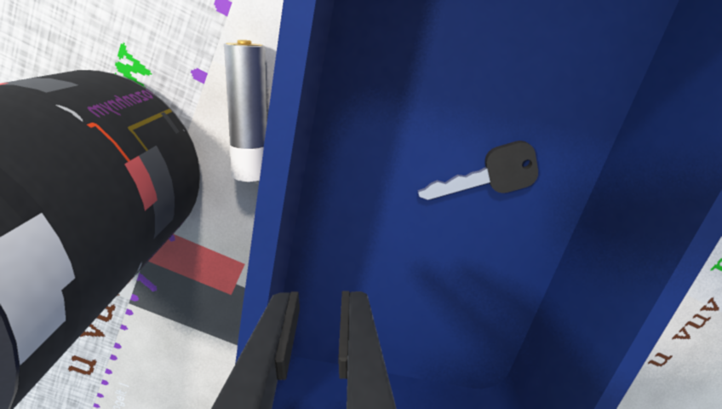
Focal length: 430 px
I'd like the distance from the camera to the can seen at (80, 207).
106 mm
Tell me how far it is between the key seen at (495, 172) and the battery seen at (246, 106).
99 mm
Which one is closer up, the bin seen at (481, 255) or the surface at (68, 104)?
the surface at (68, 104)
Find the depth of the key seen at (495, 172).
173 mm
How far from the camera would you say the battery seen at (246, 106) is?
157 mm
Can you tell me whether the surface at (92, 57) or the surface at (73, 118) is closer to the camera?
the surface at (73, 118)
Checking: how far is the bin seen at (481, 255) from the can seen at (80, 207)?
150 mm
What is the direct line distance between the surface at (475, 323) and the surface at (92, 57)?
197 mm
